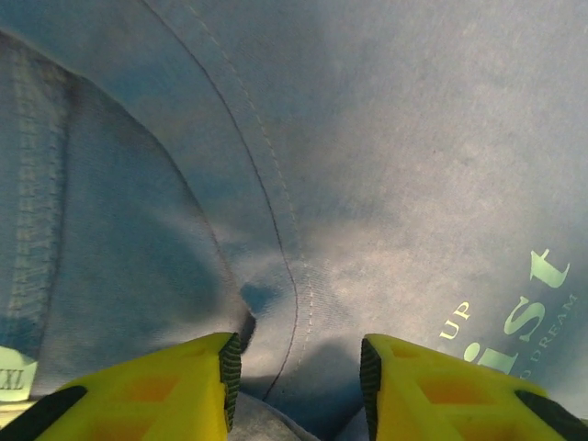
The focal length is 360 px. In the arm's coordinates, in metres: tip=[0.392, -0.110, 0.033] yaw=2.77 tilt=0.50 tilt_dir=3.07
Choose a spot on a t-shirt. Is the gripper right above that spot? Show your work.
T-shirt: at (303, 176)
Going straight down, the gripper lands at: (270, 314)
Offset right in the image ~ 0.012 m
Offset up in the image ~ 0.042 m
Image right, in the arm's axes = (cos(yaw), sin(yaw)) = (cos(2.77), sin(2.77)) = (-0.932, 0.363)
Image up, in the arm's axes = (-sin(yaw), cos(yaw)) = (-0.363, -0.932)
Move = offset right * image right + offset up * image up = 0.012 * (-0.932, 0.363) + 0.042 * (-0.363, -0.932) = (-0.026, -0.035) m
Target = tip + move = (0.392, -0.110) + (-0.026, -0.035) = (0.366, -0.145) m
Distance to move = sqrt((-0.026)**2 + (-0.035)**2) = 0.044 m
Lined up (within 0.02 m)? 0.044 >= 0.02, so no
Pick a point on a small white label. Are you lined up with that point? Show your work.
Small white label: at (16, 367)
Going straight down, the gripper lands at: (270, 314)
Offset right in the image ~ -0.063 m
Offset up in the image ~ 0.004 m
Image right, in the arm's axes = (cos(yaw), sin(yaw)) = (cos(2.77), sin(2.77)) = (-0.932, 0.363)
Image up, in the arm's axes = (-sin(yaw), cos(yaw)) = (-0.363, -0.932)
Move = offset right * image right + offset up * image up = -0.063 * (-0.932, 0.363) + 0.004 * (-0.363, -0.932) = (0.057, -0.027) m
Target = tip + move = (0.392, -0.110) + (0.057, -0.027) = (0.449, -0.137) m
Distance to move = sqrt(0.057**2 + (-0.027)**2) = 0.063 m
Lined up (within 0.02 m)? 0.063 >= 0.02, so no
